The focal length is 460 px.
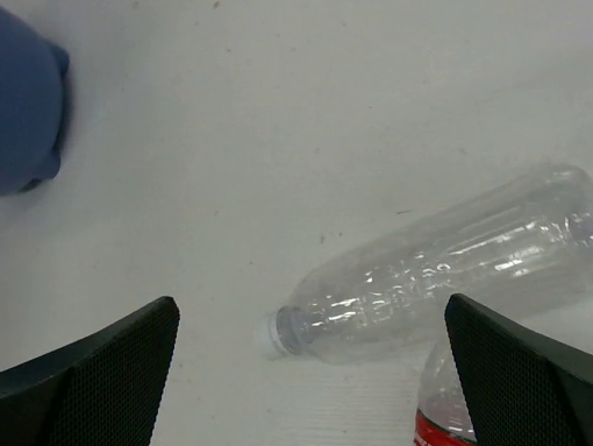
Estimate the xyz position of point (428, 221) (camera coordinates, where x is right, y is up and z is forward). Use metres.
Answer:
(0.084, 0.001, 0.287)

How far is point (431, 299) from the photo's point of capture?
0.922 feet

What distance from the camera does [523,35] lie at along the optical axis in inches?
10.58

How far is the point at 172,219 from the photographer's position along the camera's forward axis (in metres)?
0.406

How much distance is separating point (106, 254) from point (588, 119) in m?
0.410

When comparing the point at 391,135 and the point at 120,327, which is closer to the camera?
the point at 120,327

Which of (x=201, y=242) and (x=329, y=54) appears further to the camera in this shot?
(x=201, y=242)

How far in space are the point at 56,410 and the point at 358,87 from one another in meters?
0.287

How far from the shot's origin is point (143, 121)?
438mm

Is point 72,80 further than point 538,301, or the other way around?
point 72,80

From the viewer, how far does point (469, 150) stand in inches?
10.97

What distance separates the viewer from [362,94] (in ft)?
1.053

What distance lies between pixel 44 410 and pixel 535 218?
10.04 inches

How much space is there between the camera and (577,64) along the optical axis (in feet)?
0.827

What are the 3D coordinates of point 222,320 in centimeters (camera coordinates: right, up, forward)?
(-5.9, -7.8, 36.6)

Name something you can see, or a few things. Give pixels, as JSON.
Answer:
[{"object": "clear unlabelled bottle", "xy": [458, 266]}]

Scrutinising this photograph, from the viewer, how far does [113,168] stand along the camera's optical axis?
45.5 cm

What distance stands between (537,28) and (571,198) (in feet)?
0.337
